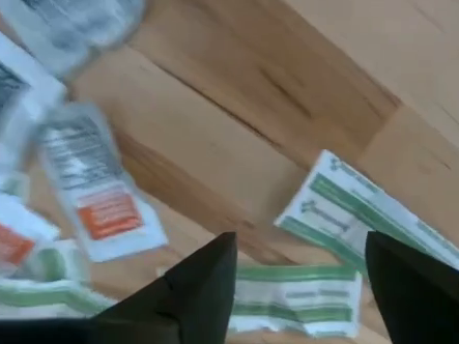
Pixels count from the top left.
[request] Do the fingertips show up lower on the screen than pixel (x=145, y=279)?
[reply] No.
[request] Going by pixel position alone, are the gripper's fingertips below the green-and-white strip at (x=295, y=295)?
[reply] No.
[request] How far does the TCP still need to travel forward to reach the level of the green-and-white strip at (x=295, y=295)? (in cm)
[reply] 3.2 centimetres from the fingertips.
